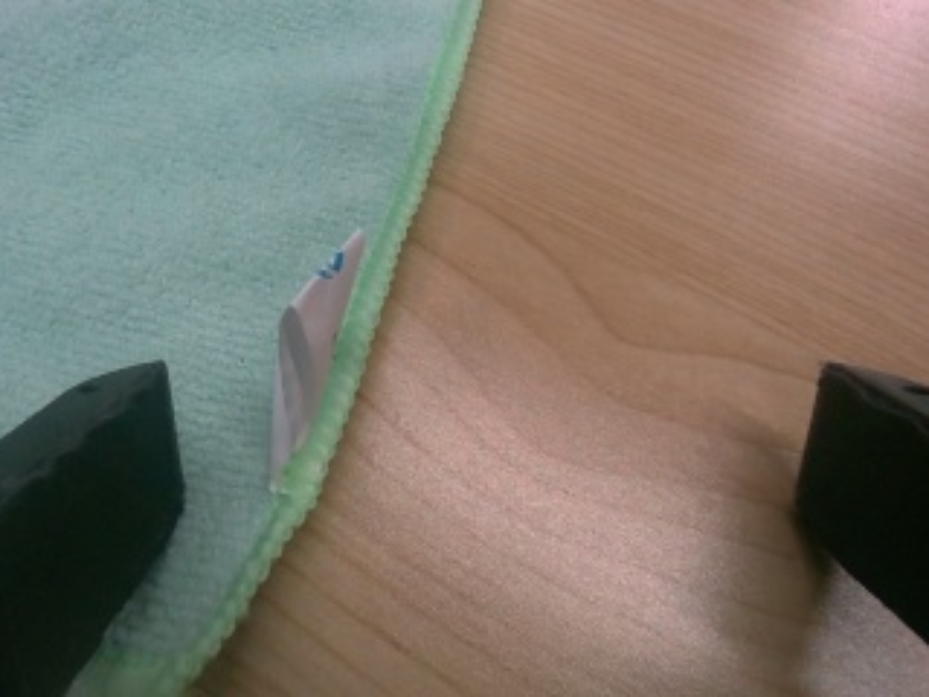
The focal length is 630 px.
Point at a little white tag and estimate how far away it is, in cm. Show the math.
Position in the image: (309, 349)
Edge pixels: (270, 465), (331, 255)
Size in pixels = sqrt((331 - 270)^2 + (465 - 255)^2) = 219 px
Real size: about 3.2 cm
Distance from the camera = focal length * real size / size in pixels = 630 * 3.2 / 219 = 9.2 cm
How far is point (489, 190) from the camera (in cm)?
12.3
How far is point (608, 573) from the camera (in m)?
0.091
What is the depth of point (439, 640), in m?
0.088
